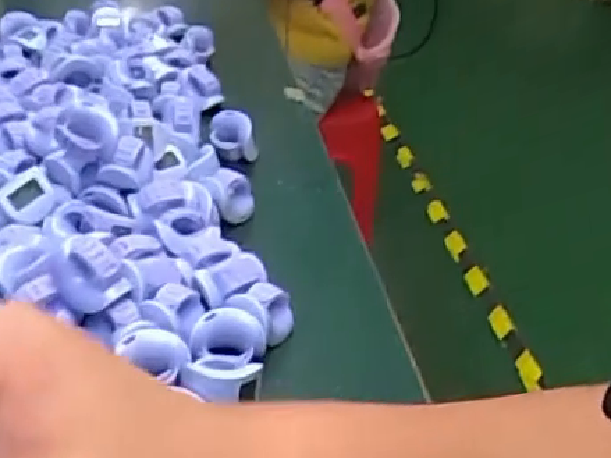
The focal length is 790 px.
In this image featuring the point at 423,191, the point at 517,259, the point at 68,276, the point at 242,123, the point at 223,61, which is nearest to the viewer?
the point at 68,276

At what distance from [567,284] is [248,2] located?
116.7 centimetres

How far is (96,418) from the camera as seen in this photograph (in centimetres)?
19.7

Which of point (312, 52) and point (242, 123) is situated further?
point (312, 52)

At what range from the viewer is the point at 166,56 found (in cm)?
67.4

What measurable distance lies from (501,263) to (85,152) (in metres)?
1.544

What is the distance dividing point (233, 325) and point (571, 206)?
167.6cm

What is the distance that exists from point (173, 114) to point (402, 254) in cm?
141.5

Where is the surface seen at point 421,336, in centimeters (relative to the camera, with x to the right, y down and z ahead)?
(28.4, 26.6, 199.0)

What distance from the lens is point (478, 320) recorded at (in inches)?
80.53

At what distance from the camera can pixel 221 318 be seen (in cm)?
40.8

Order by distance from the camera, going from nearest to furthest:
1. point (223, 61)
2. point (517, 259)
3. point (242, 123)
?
point (242, 123) → point (223, 61) → point (517, 259)

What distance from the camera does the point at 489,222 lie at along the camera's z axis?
190.0cm

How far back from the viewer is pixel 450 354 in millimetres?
2028

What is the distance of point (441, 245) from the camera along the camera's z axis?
199.9 cm

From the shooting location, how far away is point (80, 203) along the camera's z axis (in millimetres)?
475

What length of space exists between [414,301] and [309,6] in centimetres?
104.1

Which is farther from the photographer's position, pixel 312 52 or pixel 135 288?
pixel 312 52

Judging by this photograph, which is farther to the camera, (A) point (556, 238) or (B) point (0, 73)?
(A) point (556, 238)

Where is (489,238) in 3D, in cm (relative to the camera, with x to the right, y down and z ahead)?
(42.7, 2.3, 190.2)

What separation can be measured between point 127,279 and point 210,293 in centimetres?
5.0

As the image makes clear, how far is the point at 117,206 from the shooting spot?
482mm

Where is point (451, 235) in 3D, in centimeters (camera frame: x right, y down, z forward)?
(35.5, 1.7, 197.8)
